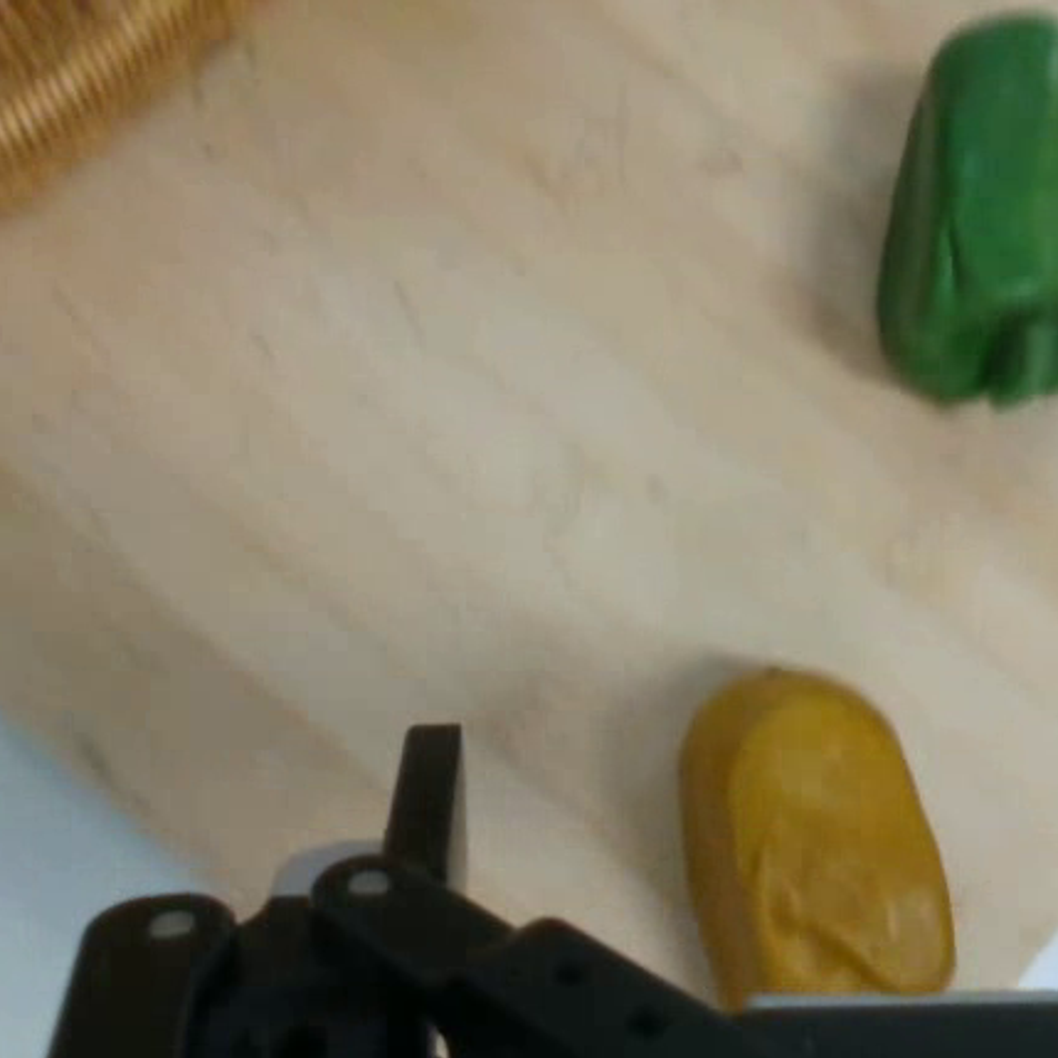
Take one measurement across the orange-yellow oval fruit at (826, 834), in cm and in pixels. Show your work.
Real size ≈ 5.4 cm
Endpoints: (686, 850), (926, 823)
Size in the image = √((926 − 686)² + (850 − 823)²) = 242 px
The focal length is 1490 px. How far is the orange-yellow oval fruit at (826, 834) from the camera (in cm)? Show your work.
Depth = focal length × real size ÷ size in the image = 1490 × 5.4 ÷ 242 = 33.2 cm
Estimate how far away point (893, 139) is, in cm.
39.2
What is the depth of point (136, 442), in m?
0.366
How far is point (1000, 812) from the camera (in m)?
0.362
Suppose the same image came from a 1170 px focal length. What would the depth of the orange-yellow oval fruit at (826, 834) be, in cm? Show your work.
Depth = focal length × real size ÷ size in the image = 1170 × 5.4 ÷ 242 = 26.1 cm
